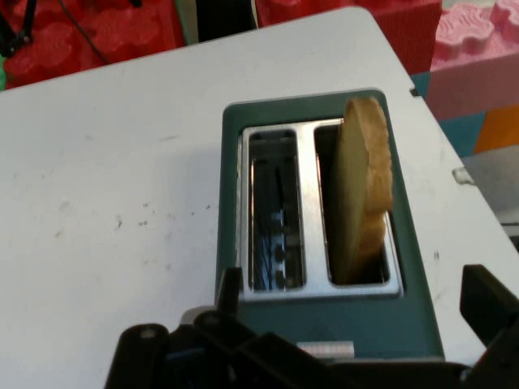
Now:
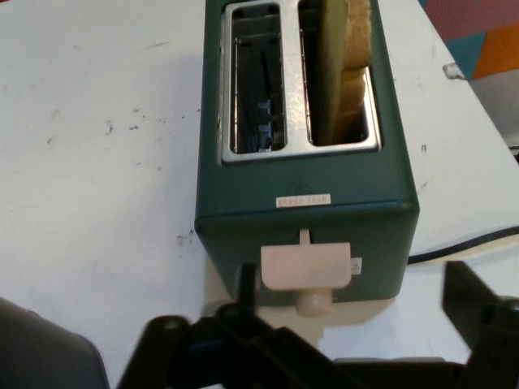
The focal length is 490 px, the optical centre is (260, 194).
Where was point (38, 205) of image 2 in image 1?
[42, 304]
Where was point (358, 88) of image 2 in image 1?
[378, 230]
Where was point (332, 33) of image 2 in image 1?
[350, 167]
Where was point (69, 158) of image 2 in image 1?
[76, 254]
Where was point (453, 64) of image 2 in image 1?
[462, 169]
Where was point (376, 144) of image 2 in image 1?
[398, 290]
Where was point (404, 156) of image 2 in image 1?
[427, 303]
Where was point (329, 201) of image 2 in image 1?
[352, 350]
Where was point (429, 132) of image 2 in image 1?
[440, 240]
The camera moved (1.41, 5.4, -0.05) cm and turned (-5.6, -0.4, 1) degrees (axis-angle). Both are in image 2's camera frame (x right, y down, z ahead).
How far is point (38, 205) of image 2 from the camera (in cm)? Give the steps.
In image 1: (42, 304)
Lens distortion: small
Without the rotation = (42, 304) rotated by (5.6, 0.4, -1) degrees = (51, 258)
Shift in y = 258 - 205 = 53 px
Pixels from centre = 258 - 194 = 64 px
Depth = (focal length * move down - pixels from centre * move ahead) / shift = (490 * 5.4 - 64 * (-0.05)) / 53 = (2646 - (-3.2)) / 53 = 2649.2 / 53 = 50.0 cm
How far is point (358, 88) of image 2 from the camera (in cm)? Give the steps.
In image 1: (378, 230)
Lens distortion: small
Without the rotation = (378, 230) rotated by (5.6, 0.4, -1) degrees = (382, 180)
Shift in y = 180 - 88 = 92 px
Pixels from centre = 180 - 194 = -14 px
Depth = (focal length * move down - pixels from centre * move ahead) / shift = (490 * 5.4 - (-14) * (-0.05)) / 92 = (2646 - 0.7) / 92 = 2645.3 / 92 = 28.8 cm
